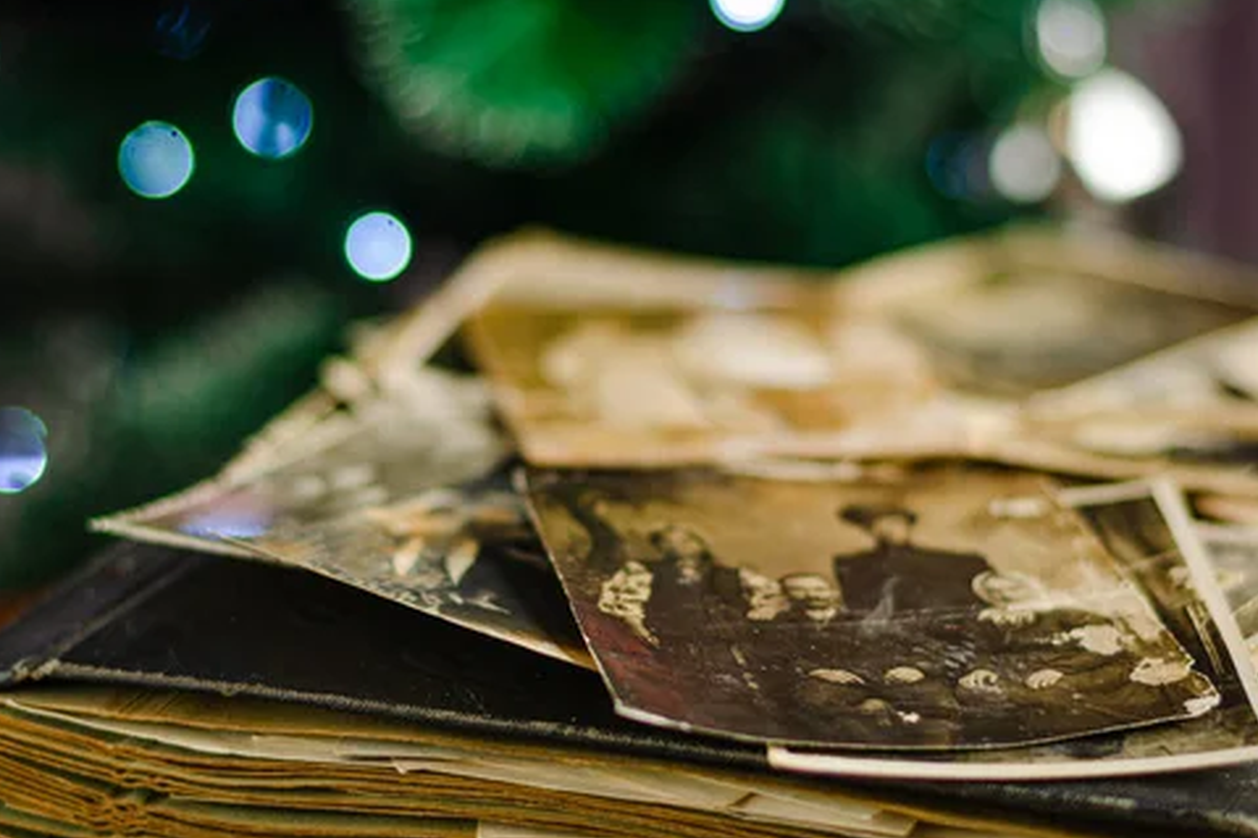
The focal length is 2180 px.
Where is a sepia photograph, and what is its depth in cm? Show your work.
Location: (862, 610)
Endpoints: (558, 568), (1219, 658)
Size in the image = sqrt((1219 - 558)**2 + (658 - 568)**2) = 667 px
Physical size ~ 12.0 cm
Distance = focal length * physical size / size in the image = 2180 * 12.0 / 667 = 39.2 cm
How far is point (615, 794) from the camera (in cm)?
36.8
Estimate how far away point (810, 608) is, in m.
0.395
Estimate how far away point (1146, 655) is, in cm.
37.8
